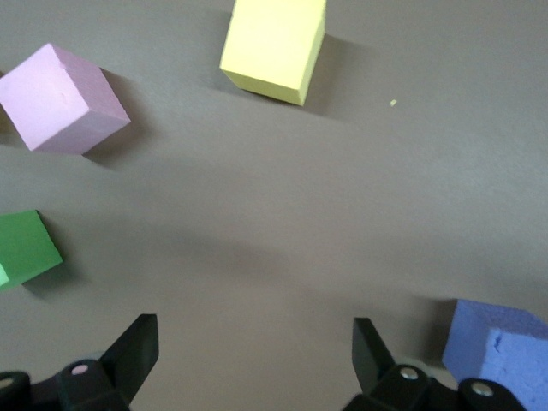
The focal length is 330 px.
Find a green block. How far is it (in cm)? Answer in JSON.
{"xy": [25, 249], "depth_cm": 30.3}
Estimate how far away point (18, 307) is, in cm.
35.0
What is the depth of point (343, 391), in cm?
31.4
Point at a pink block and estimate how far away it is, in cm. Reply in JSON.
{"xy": [61, 98], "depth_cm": 25.3}
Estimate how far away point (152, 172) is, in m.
0.31
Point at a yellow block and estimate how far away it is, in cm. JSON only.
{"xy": [274, 47], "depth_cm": 22.8}
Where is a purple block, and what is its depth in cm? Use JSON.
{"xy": [501, 347], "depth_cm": 23.4}
